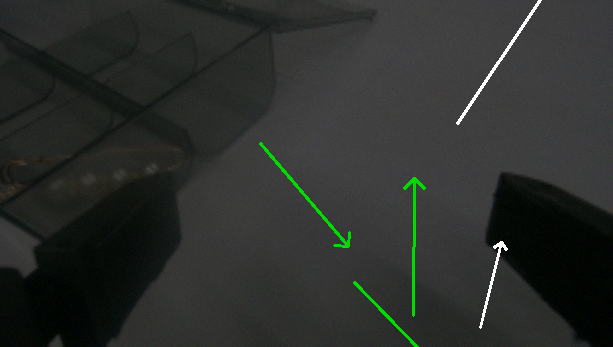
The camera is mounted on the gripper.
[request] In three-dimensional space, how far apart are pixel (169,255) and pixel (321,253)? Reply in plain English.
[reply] Around 2.3 inches.
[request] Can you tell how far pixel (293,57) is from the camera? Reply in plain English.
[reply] Around 8.2 inches.
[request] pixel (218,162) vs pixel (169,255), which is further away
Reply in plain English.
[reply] Probably pixel (218,162).
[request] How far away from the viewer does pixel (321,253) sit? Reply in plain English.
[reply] I'd estimate 4.7 inches.
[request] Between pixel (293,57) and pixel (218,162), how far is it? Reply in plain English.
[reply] Approximately 3.9 inches.
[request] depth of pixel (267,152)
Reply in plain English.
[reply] About 6.0 inches from the camera.
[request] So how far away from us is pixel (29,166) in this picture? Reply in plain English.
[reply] Around 5.8 inches.
